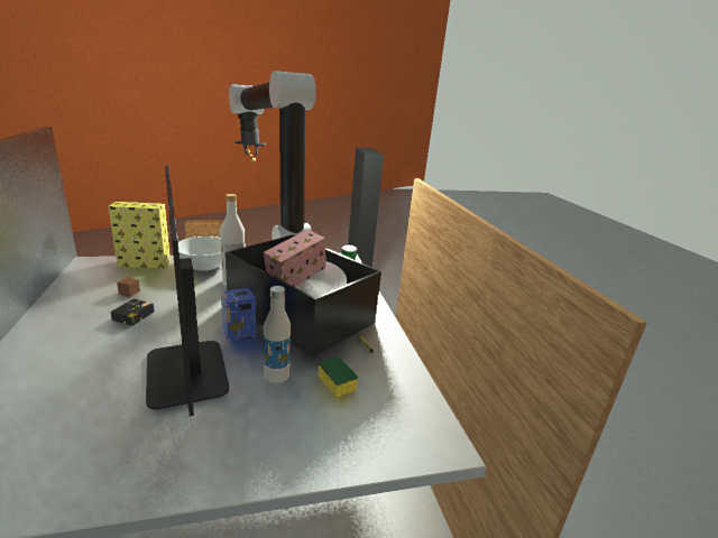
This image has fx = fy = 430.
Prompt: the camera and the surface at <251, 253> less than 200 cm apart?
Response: Yes

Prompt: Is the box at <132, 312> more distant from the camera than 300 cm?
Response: No

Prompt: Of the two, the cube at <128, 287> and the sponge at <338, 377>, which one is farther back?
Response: The cube

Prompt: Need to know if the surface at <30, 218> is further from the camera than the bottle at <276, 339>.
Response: Yes

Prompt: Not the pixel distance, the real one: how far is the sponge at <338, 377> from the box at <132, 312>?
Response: 62 cm

